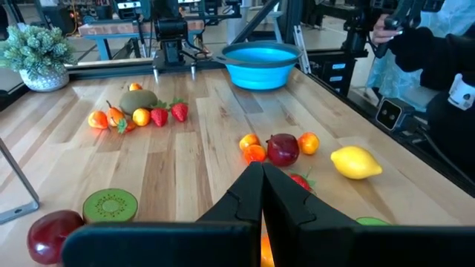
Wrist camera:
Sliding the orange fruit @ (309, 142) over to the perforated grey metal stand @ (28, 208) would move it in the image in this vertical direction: down.
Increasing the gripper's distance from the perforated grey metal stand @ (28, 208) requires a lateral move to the right.
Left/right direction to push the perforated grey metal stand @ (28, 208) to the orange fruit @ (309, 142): right.
